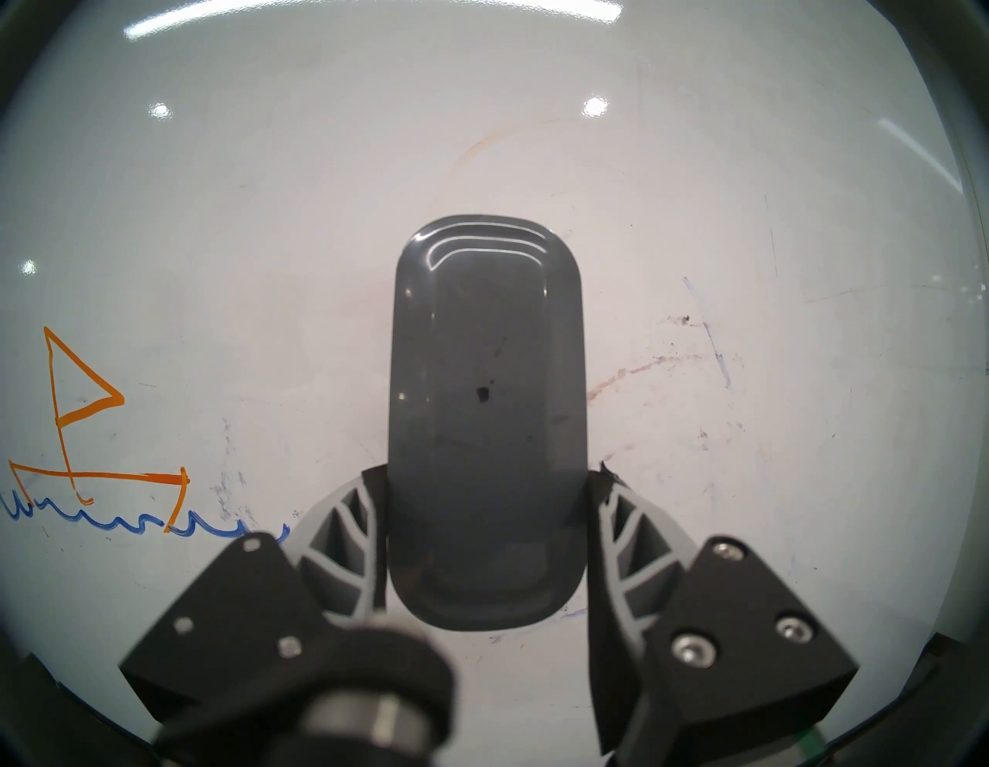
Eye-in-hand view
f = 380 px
The span of the eraser along its longest direction is 12.7 cm.
To fit around the eraser, the fingers should spread 5.8 cm.
The distance between the lens and the eraser is 10.8 cm.
